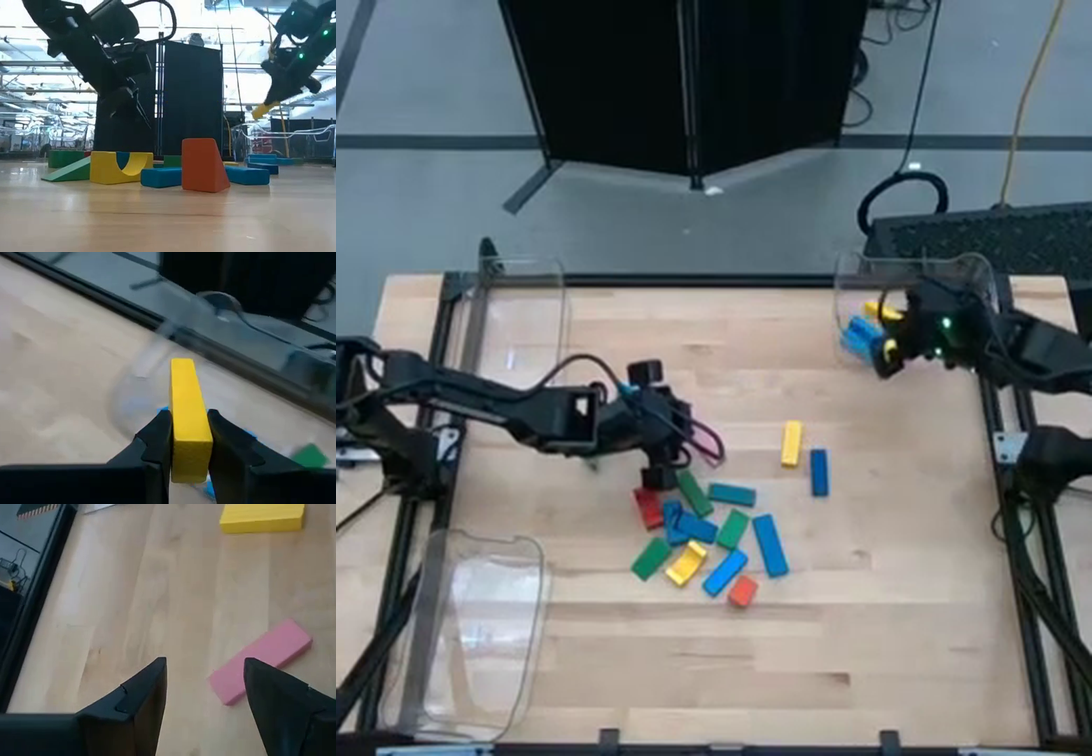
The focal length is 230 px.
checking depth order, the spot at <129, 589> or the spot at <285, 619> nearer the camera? The spot at <285, 619> is closer to the camera.
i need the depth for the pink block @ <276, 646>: The depth is 15.4 cm.
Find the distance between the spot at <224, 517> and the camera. 21.5 cm, roughly.
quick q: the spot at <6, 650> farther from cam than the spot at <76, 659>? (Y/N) Y
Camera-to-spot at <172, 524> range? About 26.6 cm from the camera.
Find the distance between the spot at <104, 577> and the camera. It's 28.9 cm away.
